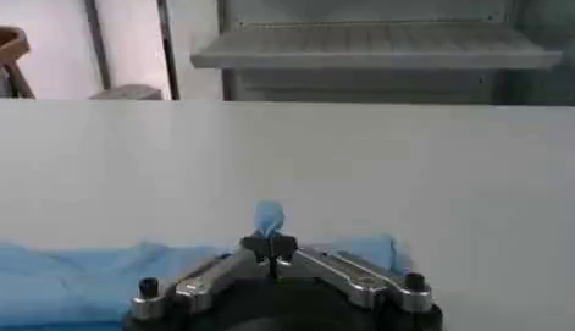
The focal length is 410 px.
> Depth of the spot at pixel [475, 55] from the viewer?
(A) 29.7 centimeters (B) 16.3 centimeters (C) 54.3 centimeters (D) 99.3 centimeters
(D)
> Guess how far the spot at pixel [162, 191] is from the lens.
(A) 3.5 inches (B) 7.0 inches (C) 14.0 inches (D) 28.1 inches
(C)
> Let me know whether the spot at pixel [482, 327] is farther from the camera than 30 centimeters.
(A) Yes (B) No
(B)
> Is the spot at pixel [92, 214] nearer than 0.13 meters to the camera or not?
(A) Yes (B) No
(B)
